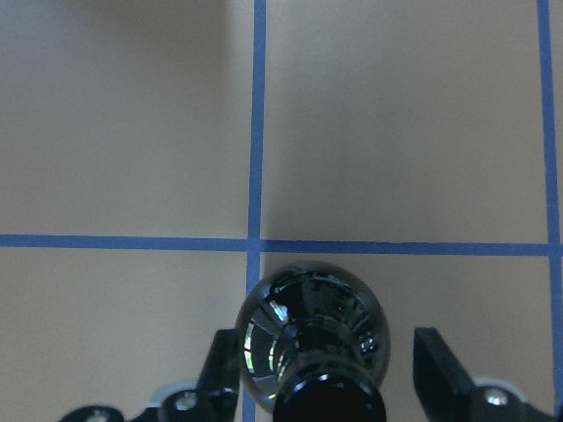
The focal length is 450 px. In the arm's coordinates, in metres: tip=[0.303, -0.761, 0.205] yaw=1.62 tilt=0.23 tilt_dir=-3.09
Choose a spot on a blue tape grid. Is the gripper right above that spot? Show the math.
Blue tape grid: pixel (253, 245)
Where the gripper would land: (325, 351)
Error right in the image ~ -0.042 m
Error up in the image ~ 0.038 m
Image right, in the arm's axes = (cos(yaw), sin(yaw)) = (cos(1.62), sin(1.62)) = (-0.049, 0.999)
Image up, in the arm's axes = (-sin(yaw), cos(yaw)) = (-0.999, -0.049)
Move = error right * image right + error up * image up = -0.042 * (-0.049, 0.999) + 0.038 * (-0.999, -0.049) = (-0.036, -0.044) m
New position = tip + move = (0.303, -0.761) + (-0.036, -0.044) = (0.267, -0.805) m
Distance to move = sqrt((-0.036)**2 + (-0.044)**2) = 0.057 m
Lined up (within 0.02 m)? 0.057 >= 0.02, so no
